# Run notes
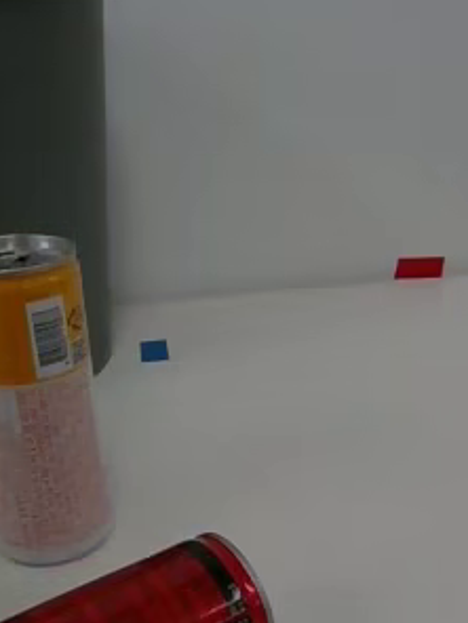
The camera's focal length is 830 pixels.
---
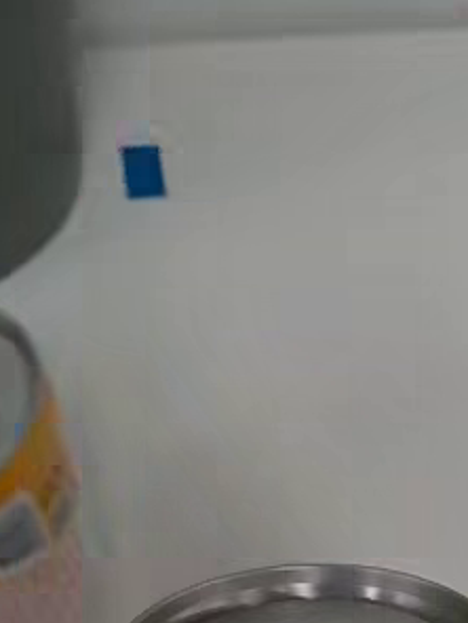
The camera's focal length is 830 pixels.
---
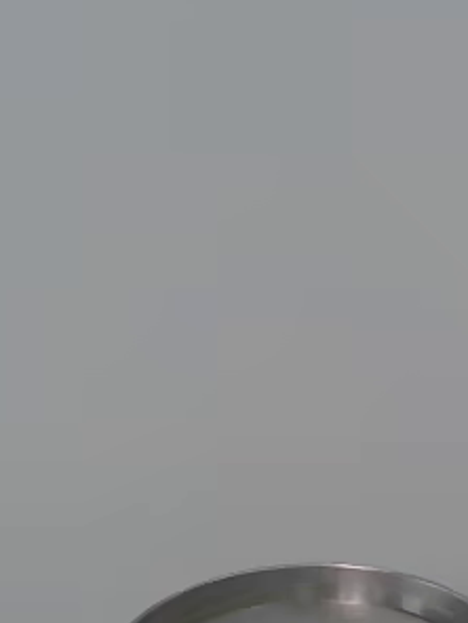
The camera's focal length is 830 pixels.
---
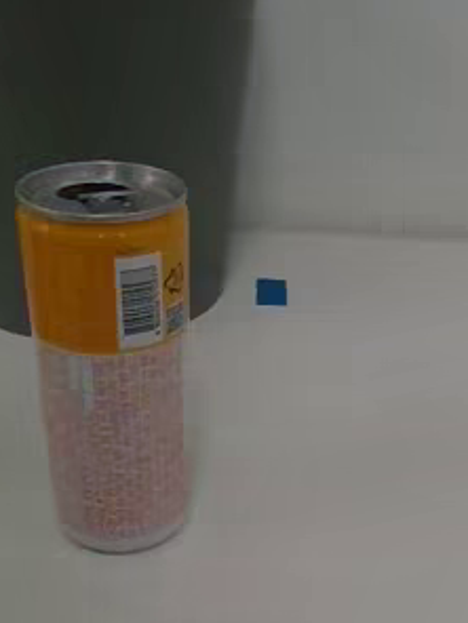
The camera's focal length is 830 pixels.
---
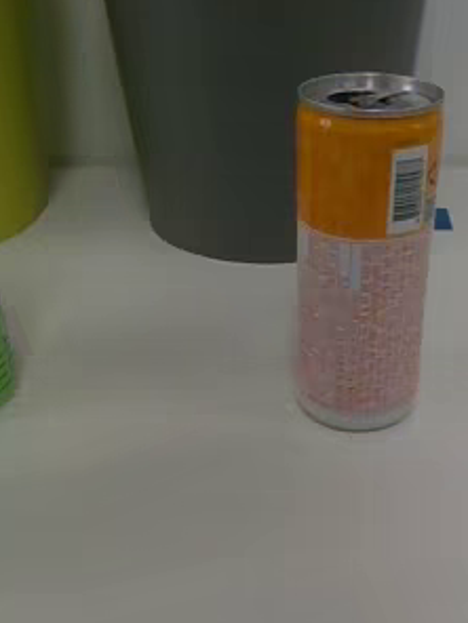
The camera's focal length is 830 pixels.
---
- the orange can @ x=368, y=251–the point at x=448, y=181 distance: 0.326 m.
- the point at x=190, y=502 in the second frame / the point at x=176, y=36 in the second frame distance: 0.287 m.
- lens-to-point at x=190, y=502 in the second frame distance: 0.302 m.
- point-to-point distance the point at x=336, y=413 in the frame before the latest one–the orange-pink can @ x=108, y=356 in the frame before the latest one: 0.162 m.
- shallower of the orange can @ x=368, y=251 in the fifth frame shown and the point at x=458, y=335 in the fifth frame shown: The orange can @ x=368, y=251 in the fifth frame shown.
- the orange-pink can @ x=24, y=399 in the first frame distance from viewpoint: 0.328 m.
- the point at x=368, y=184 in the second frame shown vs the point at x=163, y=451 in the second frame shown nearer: The point at x=163, y=451 in the second frame shown.
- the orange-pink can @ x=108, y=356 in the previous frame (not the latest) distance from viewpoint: 0.267 m.
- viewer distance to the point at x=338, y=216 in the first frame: 0.690 m.
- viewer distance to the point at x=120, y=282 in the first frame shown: 0.679 m.
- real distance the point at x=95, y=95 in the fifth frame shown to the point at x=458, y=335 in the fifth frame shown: 0.334 m.
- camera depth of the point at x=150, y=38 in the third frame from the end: 0.294 m.
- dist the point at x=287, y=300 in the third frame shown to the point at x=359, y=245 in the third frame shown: 0.031 m.
